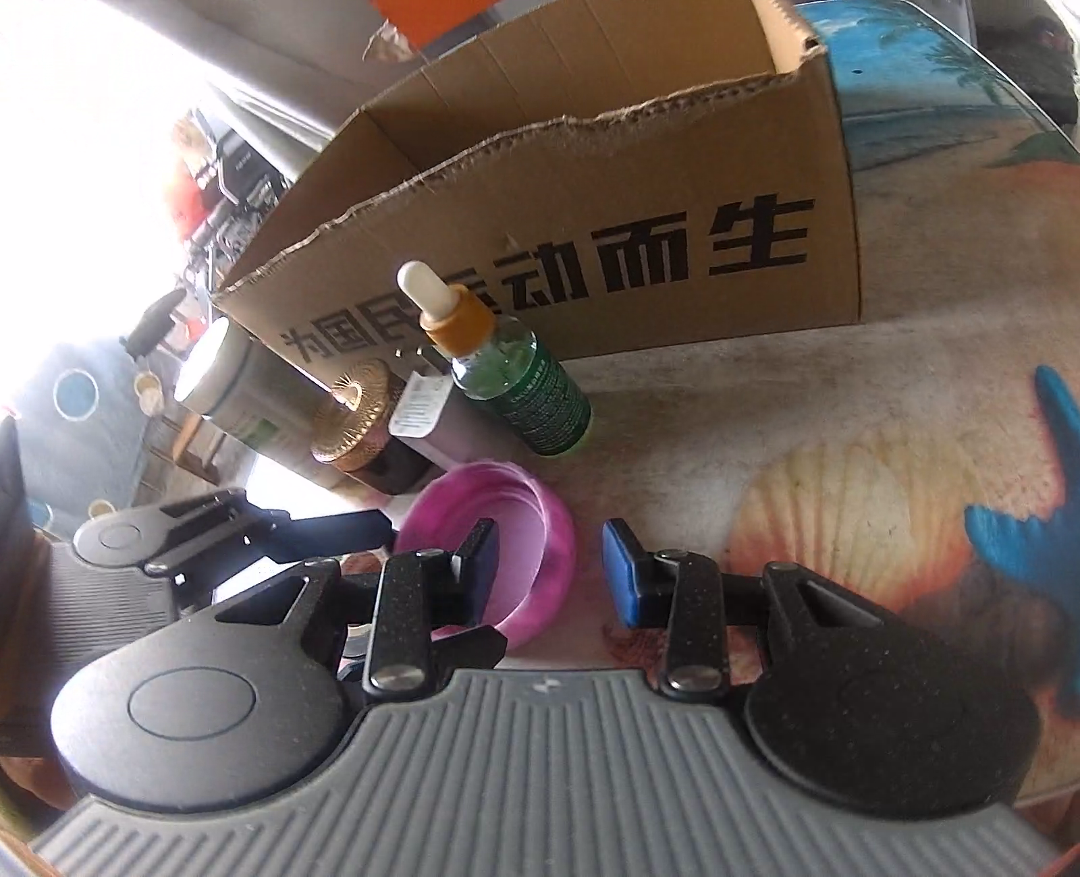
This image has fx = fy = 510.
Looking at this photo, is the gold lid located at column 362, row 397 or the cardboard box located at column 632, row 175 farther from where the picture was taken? the gold lid
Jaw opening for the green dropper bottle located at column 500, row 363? 3.2 cm
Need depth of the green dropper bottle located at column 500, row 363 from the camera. 17.3 cm
